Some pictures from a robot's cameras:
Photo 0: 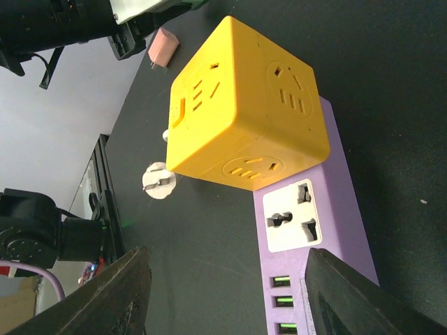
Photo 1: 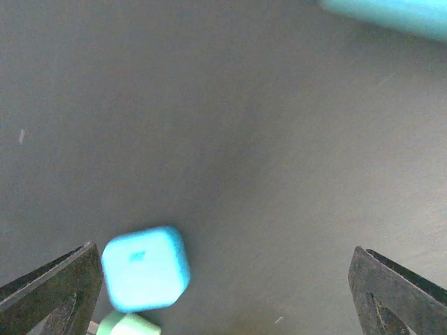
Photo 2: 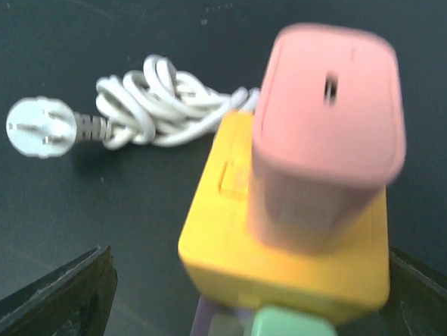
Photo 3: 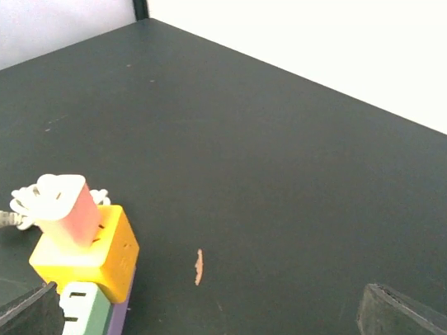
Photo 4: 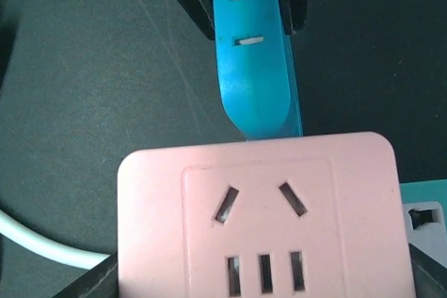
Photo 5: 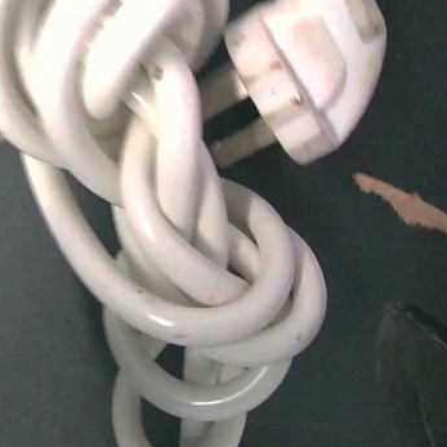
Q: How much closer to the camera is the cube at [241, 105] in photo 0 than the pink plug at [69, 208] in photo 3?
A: 4.4 in
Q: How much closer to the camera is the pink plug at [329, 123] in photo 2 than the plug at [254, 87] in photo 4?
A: 1.3 in
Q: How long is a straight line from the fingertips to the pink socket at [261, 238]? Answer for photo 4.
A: about 0.9 in
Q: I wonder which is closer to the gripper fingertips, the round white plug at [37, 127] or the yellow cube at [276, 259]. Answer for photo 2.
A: the yellow cube
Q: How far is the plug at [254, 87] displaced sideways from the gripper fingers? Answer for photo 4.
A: left by 0.2 in
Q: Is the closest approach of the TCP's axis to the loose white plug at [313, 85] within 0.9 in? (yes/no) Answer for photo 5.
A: no
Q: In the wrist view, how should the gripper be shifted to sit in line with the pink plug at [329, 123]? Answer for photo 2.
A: right by 0.6 in, then up by 2.1 in
